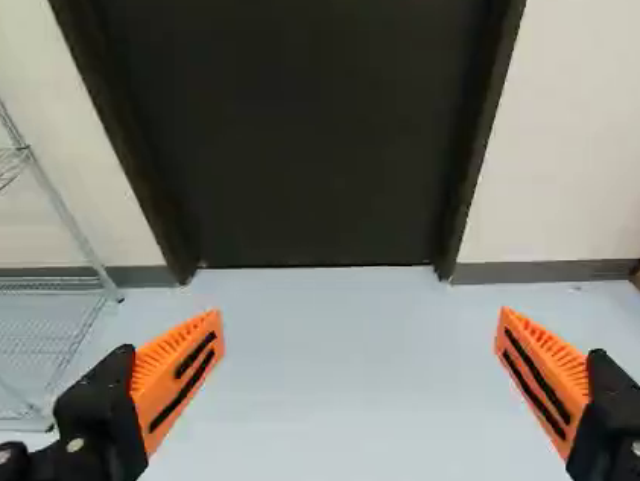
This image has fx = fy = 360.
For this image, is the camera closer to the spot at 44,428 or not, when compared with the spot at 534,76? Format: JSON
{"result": false}

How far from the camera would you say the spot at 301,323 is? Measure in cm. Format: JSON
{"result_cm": 110.7}

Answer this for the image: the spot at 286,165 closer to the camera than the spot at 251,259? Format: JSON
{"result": true}

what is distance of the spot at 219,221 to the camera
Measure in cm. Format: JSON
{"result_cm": 122.1}

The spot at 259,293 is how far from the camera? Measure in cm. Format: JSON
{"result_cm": 121.8}

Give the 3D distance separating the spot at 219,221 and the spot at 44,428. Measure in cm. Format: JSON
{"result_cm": 68.0}

